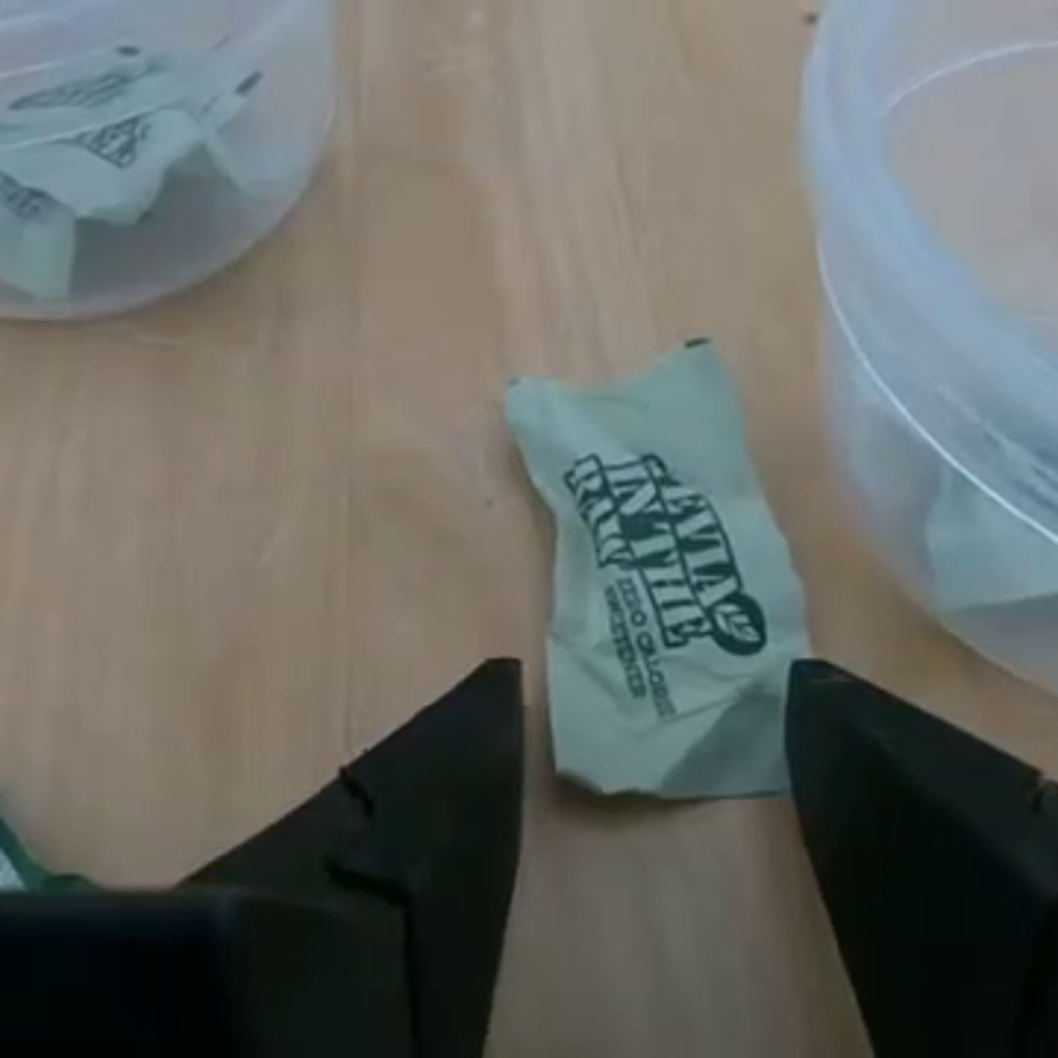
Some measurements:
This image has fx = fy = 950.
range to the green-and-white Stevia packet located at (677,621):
5 inches
